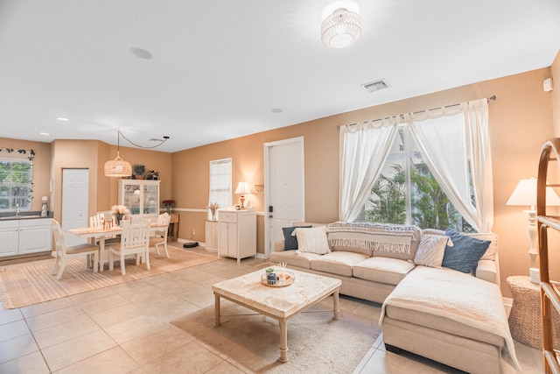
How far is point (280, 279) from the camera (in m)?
2.631
